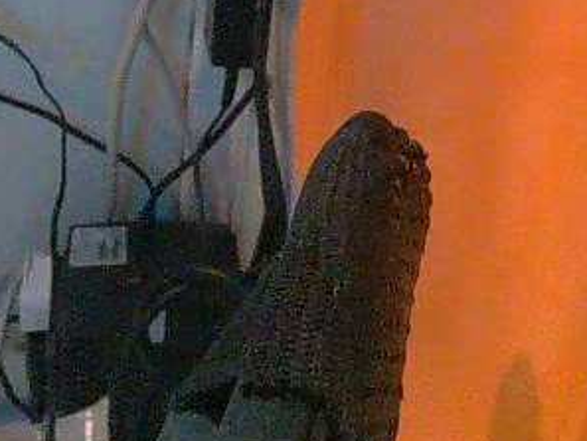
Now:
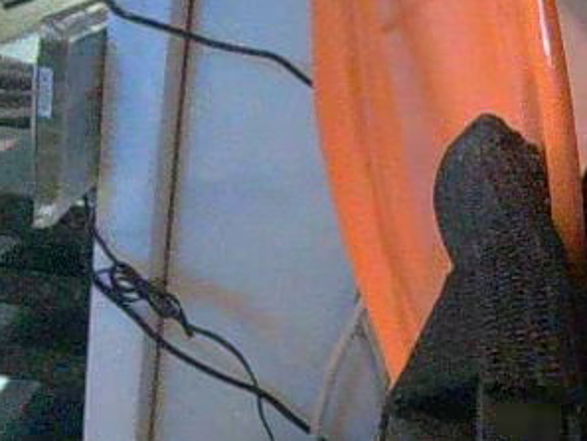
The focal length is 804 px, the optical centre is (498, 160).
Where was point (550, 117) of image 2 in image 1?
moved
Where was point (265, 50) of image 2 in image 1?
out of view
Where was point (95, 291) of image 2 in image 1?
out of view
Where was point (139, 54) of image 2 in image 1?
out of view
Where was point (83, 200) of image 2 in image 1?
out of view
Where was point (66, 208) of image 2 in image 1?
out of view
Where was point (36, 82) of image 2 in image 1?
out of view
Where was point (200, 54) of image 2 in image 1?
out of view
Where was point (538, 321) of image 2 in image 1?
on the gripper
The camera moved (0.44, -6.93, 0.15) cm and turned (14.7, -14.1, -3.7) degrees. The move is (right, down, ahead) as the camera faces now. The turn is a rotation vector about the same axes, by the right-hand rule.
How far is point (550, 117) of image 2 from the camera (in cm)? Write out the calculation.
Match in image 1: it moved, so can't triangulate
Depth ~ 9.1 cm
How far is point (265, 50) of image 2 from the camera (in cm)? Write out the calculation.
Match in image 1: out of view, so can't triangulate
Depth ~ 48.0 cm
